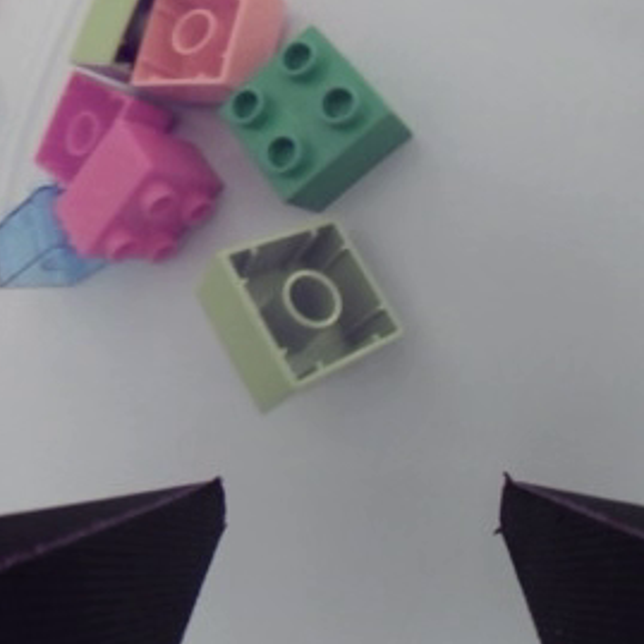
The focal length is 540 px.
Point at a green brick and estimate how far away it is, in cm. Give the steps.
Position in the image: (290, 295)
Edges: (224, 342), (362, 266)
Apparent size = √((362 - 224)² + (342 - 266)²) = 158 px
Real size ≈ 3.5 cm
Depth = focal length · real size / apparent size = 540 · 3.5 / 158 = 12.0 cm
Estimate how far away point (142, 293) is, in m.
0.154
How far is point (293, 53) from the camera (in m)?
0.109
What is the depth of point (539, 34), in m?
0.109
